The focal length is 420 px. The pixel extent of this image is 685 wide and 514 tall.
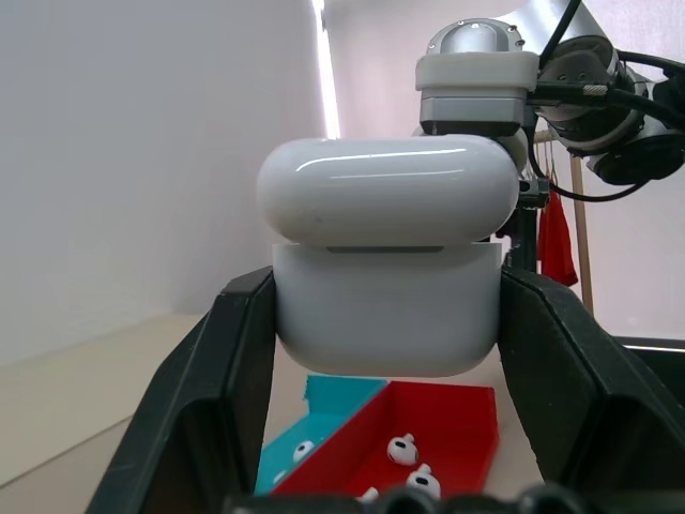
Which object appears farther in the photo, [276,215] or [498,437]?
[498,437]

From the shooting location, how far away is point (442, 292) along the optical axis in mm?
87

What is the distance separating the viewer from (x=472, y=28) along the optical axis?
0.230 m

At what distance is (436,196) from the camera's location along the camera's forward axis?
75 mm

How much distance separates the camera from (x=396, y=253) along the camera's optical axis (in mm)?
88

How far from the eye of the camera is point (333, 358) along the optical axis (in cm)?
9.2

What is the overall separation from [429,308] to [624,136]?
0.285 metres

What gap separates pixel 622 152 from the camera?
0.985 ft

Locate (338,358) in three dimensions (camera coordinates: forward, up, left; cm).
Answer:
(9.2, -2.2, 0.1)

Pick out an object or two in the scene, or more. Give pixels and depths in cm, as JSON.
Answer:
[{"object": "glossy white case", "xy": [387, 269], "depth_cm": 8.8}]

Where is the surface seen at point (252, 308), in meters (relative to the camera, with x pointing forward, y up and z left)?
(0.078, -0.010, 0.017)

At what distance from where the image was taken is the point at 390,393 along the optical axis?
0.311 metres

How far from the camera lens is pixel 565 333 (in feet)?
0.218

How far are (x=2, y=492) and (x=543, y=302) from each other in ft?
1.181

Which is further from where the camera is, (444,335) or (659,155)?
(659,155)

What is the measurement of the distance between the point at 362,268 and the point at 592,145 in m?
0.289

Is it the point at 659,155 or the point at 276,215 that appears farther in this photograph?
the point at 659,155
